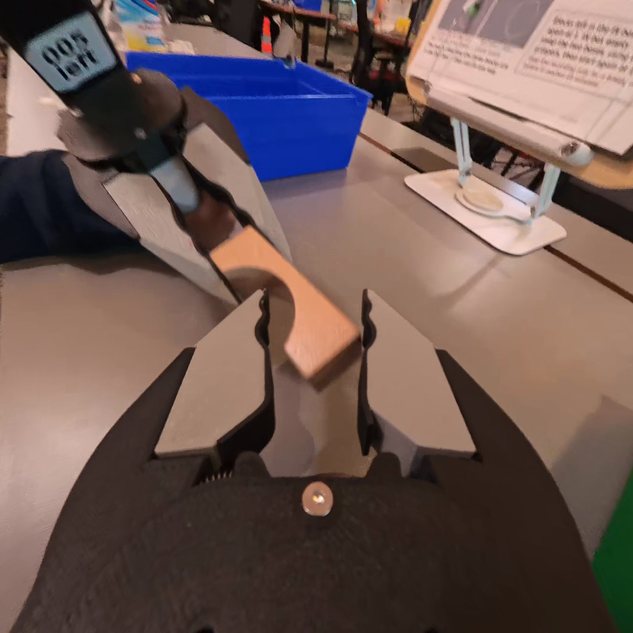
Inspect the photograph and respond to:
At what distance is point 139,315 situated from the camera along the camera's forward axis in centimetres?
22.2

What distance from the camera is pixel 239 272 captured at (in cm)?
14.1

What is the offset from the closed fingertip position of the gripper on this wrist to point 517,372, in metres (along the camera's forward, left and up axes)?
(0.083, -0.178, -0.064)

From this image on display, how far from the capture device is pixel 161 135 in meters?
0.158

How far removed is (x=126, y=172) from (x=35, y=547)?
0.208 m

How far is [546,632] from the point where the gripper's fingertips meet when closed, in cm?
13.4

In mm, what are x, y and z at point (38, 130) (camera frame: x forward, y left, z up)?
(406, 425, 285)

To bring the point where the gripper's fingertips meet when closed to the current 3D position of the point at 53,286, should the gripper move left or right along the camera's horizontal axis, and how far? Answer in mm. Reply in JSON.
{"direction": "left", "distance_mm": 227}

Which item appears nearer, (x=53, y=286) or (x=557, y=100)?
(x=53, y=286)

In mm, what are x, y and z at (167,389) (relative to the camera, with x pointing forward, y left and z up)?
(76, 43, -21)

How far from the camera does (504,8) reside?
0.928 ft

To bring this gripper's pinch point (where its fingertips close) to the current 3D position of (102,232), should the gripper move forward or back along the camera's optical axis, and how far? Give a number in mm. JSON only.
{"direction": "forward", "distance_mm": 88}

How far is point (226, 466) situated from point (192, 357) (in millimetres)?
37

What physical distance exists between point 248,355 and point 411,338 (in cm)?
5.8

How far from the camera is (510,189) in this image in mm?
498

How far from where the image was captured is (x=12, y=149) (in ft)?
1.192

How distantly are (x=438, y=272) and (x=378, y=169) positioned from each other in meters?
0.272

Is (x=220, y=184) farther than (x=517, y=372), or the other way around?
(x=517, y=372)

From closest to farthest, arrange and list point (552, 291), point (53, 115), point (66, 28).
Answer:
point (66, 28)
point (552, 291)
point (53, 115)

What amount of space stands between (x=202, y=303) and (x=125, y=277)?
7.9cm

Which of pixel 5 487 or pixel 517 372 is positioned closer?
pixel 5 487

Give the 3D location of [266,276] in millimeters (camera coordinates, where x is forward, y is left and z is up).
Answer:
(139, 26, 21)

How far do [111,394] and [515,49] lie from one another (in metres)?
0.493

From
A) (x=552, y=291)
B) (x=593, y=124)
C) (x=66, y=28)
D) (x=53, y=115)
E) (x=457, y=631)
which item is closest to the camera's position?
(x=457, y=631)

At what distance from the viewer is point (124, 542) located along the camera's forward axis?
0.145 ft

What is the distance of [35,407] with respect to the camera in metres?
0.169

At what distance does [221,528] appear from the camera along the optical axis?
1.80 inches
